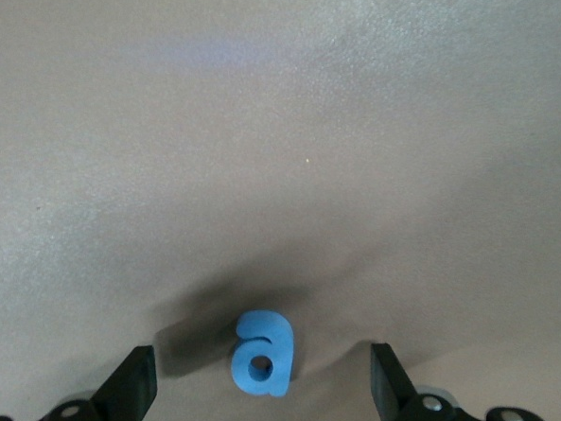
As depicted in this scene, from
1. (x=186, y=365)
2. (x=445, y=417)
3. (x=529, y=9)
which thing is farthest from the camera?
(x=186, y=365)

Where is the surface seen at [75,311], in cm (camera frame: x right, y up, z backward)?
(-8.3, -4.1, -14.8)

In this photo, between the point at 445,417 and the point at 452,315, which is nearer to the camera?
the point at 445,417

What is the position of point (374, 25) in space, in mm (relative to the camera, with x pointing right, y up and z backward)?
(33, 65, -128)

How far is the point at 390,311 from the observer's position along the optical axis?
0.479ft

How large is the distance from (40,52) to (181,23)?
5.2 centimetres

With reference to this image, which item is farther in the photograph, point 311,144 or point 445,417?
point 311,144

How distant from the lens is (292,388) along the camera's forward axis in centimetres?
15.2

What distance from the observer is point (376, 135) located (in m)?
0.134

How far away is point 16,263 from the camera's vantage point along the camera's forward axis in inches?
5.70

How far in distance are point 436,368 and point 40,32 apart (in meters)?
0.199

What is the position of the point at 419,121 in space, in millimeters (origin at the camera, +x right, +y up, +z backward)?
(51, 33, -133)

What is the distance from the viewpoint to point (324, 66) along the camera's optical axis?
0.429 ft

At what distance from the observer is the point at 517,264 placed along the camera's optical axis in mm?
142

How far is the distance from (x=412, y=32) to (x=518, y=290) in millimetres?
108

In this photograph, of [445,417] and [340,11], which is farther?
[340,11]

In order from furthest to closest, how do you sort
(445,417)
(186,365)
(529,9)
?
(186,365), (529,9), (445,417)

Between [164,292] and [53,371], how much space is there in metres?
0.060

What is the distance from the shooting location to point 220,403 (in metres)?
0.154

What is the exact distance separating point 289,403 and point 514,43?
0.165 m

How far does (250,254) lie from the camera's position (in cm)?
14.3

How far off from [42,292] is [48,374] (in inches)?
1.42

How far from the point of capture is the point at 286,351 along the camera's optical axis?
0.462 ft
